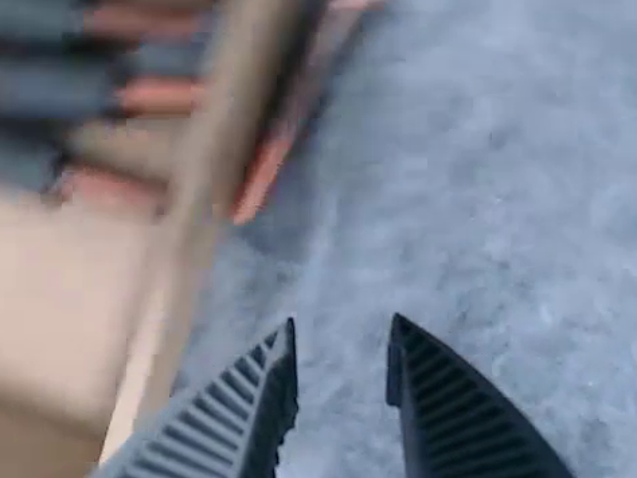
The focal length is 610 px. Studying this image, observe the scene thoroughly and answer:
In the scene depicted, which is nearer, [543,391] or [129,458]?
[129,458]

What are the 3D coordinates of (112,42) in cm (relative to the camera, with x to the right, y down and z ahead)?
(-5.6, -5.4, 17.4)

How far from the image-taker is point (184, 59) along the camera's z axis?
6.64 inches

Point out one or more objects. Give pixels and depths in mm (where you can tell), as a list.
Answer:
- box wall (222, 122)
- copper-coloured bolt (308, 67): 166 mm

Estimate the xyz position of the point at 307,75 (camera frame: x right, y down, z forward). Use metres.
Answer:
(-0.003, -0.044, 0.167)

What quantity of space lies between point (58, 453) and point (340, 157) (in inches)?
5.13

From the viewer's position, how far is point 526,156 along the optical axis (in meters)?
0.16

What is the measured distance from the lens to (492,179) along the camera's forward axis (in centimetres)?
16.2

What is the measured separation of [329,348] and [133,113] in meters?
0.09

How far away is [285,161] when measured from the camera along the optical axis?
0.568 feet

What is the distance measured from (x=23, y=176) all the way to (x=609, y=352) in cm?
17.2

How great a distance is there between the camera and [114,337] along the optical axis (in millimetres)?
200

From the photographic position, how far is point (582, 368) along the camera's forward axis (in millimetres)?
167

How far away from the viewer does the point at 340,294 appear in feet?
0.58

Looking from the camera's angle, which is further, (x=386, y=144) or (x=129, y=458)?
(x=386, y=144)

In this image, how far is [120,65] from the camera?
0.562ft

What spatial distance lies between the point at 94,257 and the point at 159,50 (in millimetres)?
67
